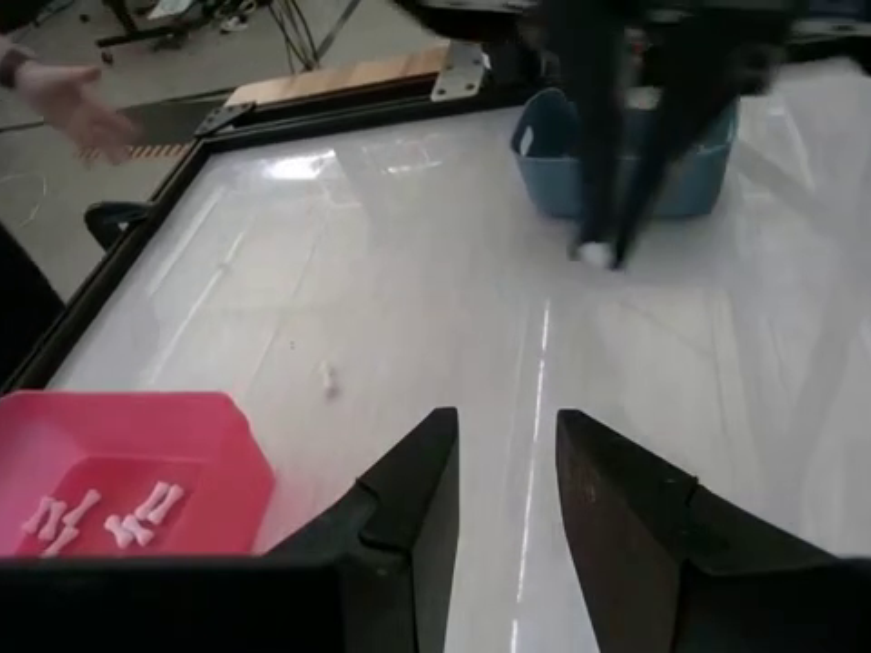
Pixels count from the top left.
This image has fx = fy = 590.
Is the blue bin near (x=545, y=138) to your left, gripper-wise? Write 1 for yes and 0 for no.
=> 0
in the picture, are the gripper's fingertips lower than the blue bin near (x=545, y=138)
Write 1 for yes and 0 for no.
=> 1
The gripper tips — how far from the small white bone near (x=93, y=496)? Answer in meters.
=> roughly 0.37 meters
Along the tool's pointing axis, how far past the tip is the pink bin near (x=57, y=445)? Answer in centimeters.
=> roughly 24 centimeters
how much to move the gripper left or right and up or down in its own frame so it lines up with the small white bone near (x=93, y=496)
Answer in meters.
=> 0.24 meters left and 0.17 meters down
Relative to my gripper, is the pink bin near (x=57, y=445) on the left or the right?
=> left
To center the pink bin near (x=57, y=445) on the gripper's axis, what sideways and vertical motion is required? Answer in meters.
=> 0.28 meters left and 0.15 meters down
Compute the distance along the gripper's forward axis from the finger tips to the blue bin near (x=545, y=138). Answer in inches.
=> roughly 16 inches
